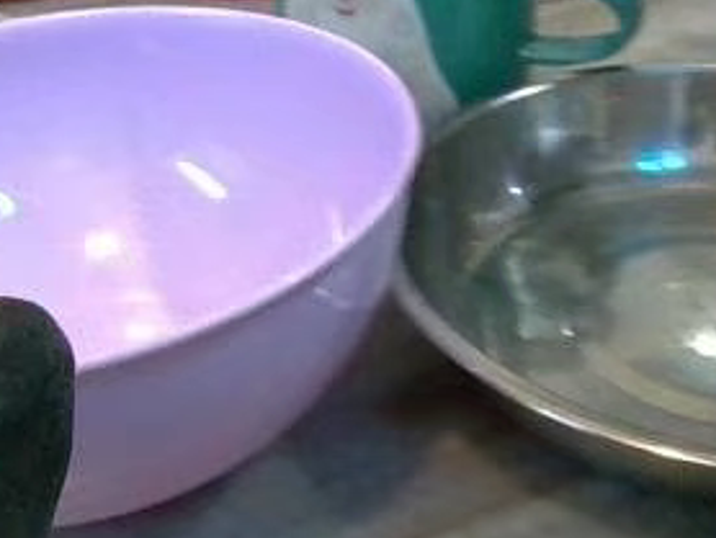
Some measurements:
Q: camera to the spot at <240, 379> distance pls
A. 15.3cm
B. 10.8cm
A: A
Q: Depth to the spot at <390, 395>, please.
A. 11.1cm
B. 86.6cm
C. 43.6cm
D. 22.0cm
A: D
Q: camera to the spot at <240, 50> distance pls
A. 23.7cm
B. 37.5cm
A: A
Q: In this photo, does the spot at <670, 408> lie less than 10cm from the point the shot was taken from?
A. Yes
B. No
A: B
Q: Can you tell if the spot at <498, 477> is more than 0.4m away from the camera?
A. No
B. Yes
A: A
